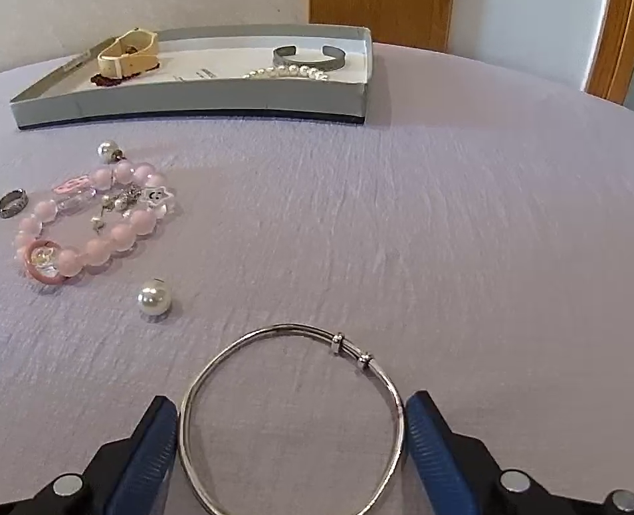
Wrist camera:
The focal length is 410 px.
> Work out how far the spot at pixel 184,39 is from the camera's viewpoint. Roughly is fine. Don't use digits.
three hundred ninety-six millimetres
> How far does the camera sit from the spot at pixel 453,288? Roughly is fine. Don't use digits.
one hundred sixty millimetres
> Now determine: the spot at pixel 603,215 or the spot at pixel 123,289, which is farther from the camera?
the spot at pixel 603,215
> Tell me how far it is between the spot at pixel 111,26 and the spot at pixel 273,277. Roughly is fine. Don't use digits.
five hundred nineteen millimetres
